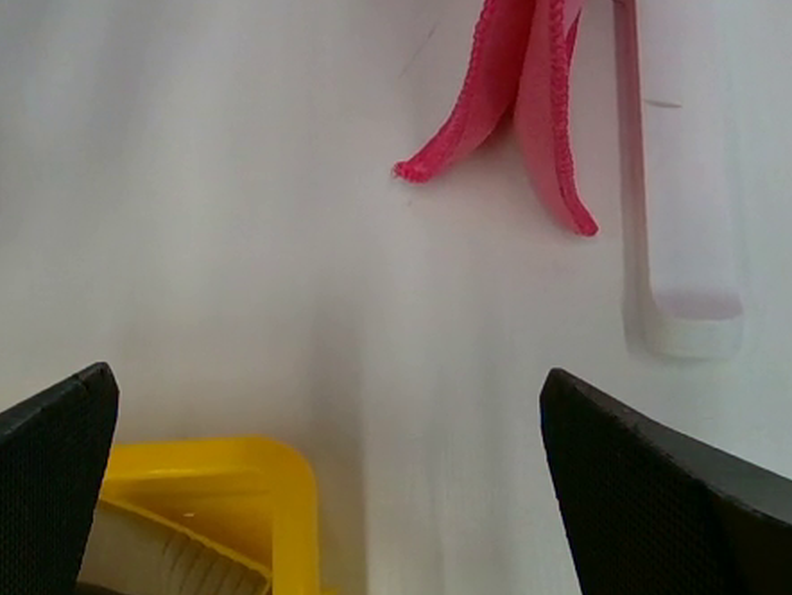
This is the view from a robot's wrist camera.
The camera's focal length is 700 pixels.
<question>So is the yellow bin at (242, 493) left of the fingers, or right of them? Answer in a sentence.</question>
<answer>From the hand's current position, the yellow bin at (242, 493) is to the left.</answer>
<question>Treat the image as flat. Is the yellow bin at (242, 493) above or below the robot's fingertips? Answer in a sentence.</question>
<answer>In the image, the yellow bin at (242, 493) is below the robot's fingertips.</answer>
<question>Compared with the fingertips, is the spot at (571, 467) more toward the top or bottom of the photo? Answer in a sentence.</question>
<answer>The spot at (571, 467) is nearer the bottom of the photo than the fingertips.</answer>
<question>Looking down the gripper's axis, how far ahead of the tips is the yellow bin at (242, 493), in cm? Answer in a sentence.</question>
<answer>Only counting the approach direction, the yellow bin at (242, 493) is forward of the fingertip plane by 2.5 cm.</answer>
